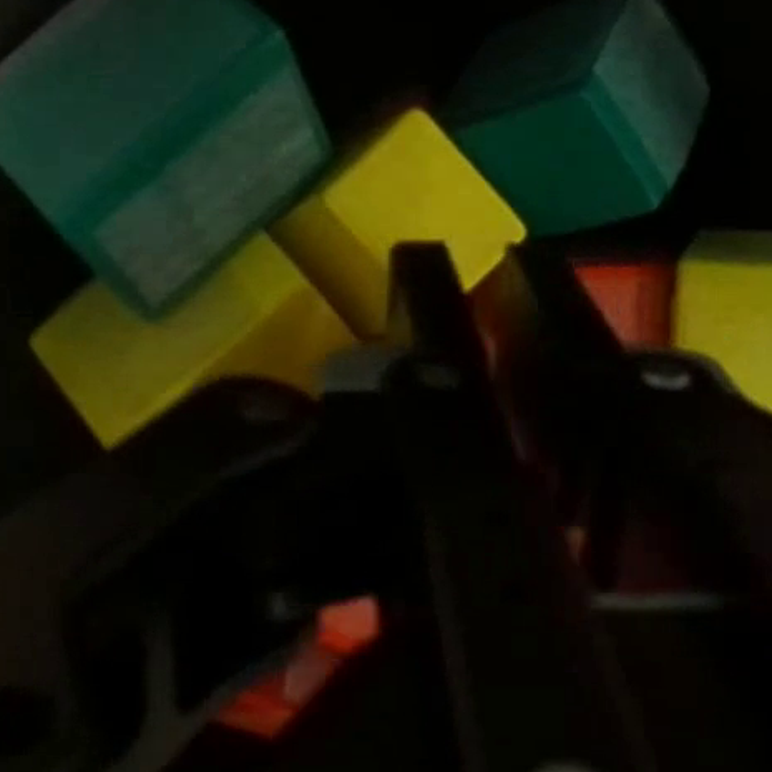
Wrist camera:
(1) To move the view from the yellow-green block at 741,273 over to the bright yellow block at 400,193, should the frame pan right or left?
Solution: Left
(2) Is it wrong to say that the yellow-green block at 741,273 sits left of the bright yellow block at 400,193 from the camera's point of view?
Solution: Yes
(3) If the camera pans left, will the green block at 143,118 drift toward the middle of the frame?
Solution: Yes
